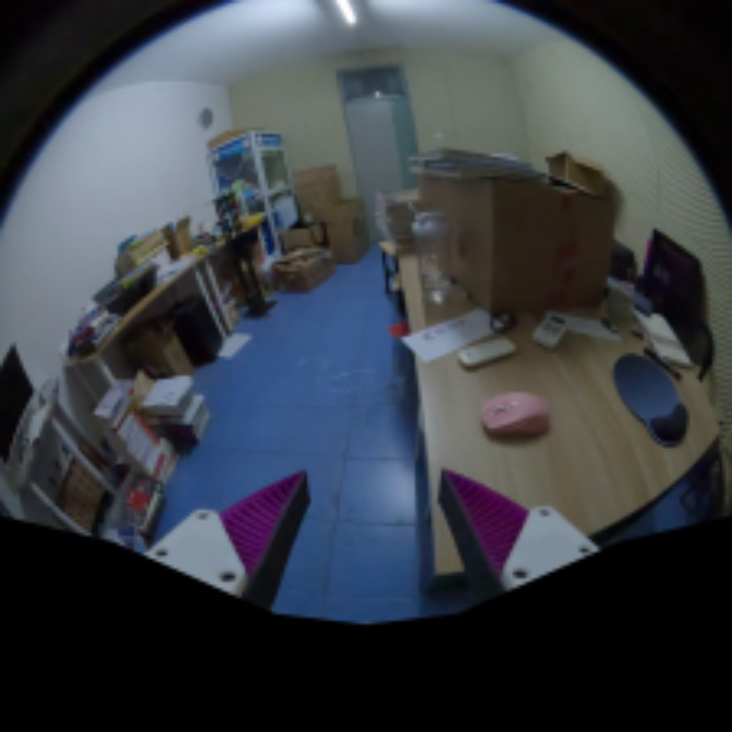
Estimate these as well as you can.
can see the light wooden desk - 1
point (566, 501) distance to camera - 0.264 meters
d(point (498, 537), point (400, 534)) - 0.995 meters
the door at (377, 148) to point (227, 178) straight line - 1.869 meters
pink mouse position in the image - (514, 416)
